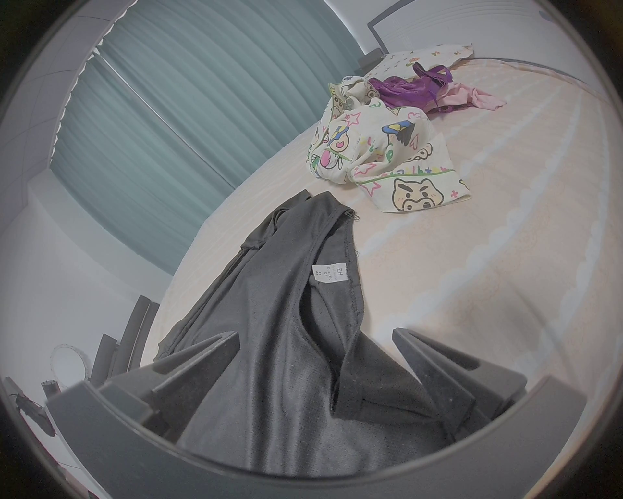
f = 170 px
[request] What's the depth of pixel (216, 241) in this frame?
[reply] approx. 546 millimetres
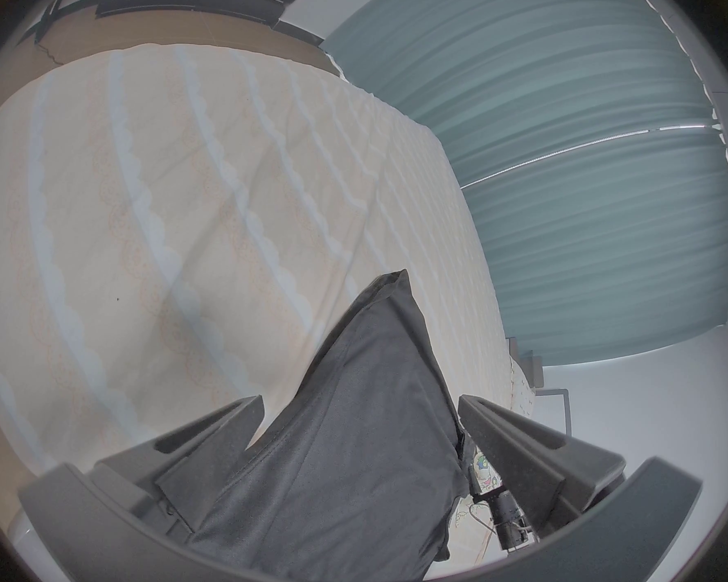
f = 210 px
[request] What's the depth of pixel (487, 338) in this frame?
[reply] approx. 784 millimetres
